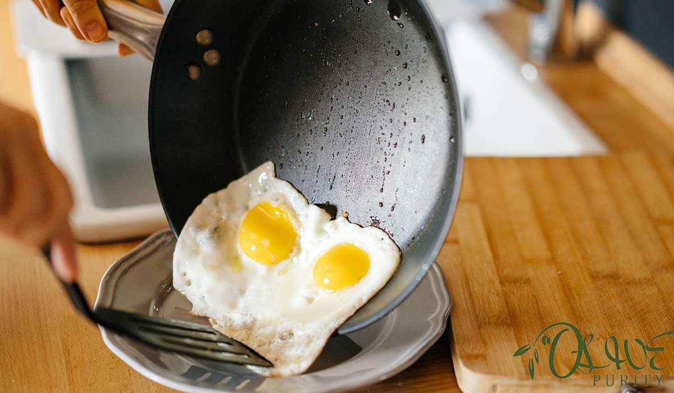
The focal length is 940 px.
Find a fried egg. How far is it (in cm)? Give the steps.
Pixel: (278, 269)
Endpoints: (179, 238), (373, 295)
Span in pixels = √((373 − 179)² + (295 − 238)²) = 202 px
Actual span ≈ 13.3 cm
Depth = focal length × actual span ÷ span in pixels = 940 × 13.3 ÷ 202 = 61.9 cm
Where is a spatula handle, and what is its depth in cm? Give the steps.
Pixel: (72, 291)
Endpoints: (42, 248), (94, 323)
Span in pixels = √((94 − 42)² + (323 − 248)²) = 91 px
Actual span ≈ 4.9 cm
Depth = focal length × actual span ÷ span in pixels = 940 × 4.9 ÷ 91 = 50.6 cm
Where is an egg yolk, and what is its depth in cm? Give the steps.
Pixel: (267, 234)
Endpoints: (263, 201), (270, 264)
Span in pixels = √((270 − 263)² + (264 − 201)²) = 63 px
Actual span ≈ 4.2 cm
Depth = focal length × actual span ÷ span in pixels = 940 × 4.2 ÷ 63 = 62.7 cm
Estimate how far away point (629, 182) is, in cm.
77.9
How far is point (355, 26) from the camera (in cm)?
60.1
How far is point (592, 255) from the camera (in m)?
0.690
